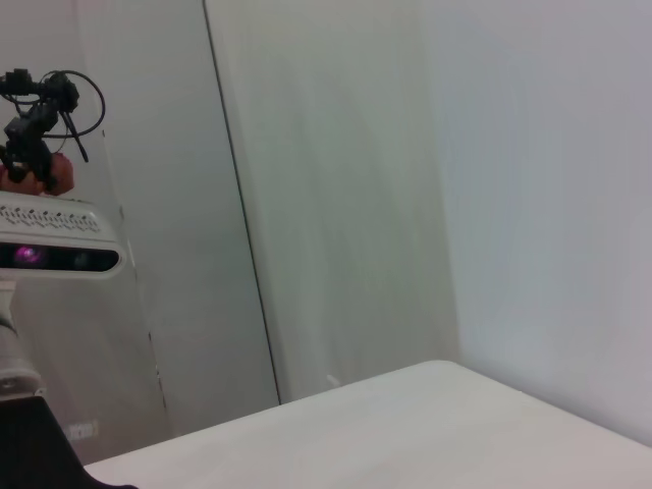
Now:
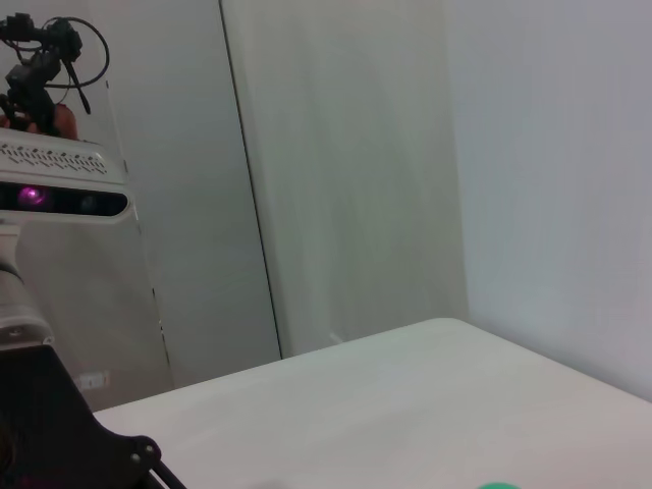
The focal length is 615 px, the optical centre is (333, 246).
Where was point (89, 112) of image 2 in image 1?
[86, 160]
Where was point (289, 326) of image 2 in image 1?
[286, 368]
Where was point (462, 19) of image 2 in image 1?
[443, 71]
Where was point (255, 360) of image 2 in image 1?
[252, 403]
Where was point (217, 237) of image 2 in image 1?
[213, 280]
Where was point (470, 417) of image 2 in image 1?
[463, 461]
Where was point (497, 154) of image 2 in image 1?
[482, 199]
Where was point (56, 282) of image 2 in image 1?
[52, 329]
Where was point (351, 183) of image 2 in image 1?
[344, 225]
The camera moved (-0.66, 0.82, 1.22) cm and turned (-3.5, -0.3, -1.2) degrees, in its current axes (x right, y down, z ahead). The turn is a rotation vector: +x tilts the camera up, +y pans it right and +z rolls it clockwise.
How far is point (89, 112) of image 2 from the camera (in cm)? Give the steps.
In image 1: (86, 160)
Lens distortion: small
With the camera's turn undone = (86, 160) rotated by (3.5, 0.3, 1.2) degrees = (89, 116)
Disparity in y = 116 - 112 = 4 px, too small to triangulate
Depth ≈ 187.0 cm
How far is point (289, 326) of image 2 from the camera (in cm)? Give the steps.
In image 1: (286, 368)
Lens distortion: small
With the camera's turn undone = (286, 368) rotated by (3.5, 0.3, 1.2) degrees = (288, 328)
Disparity in y = 328 - 326 = 2 px, too small to triangulate
Depth ≈ 199.0 cm
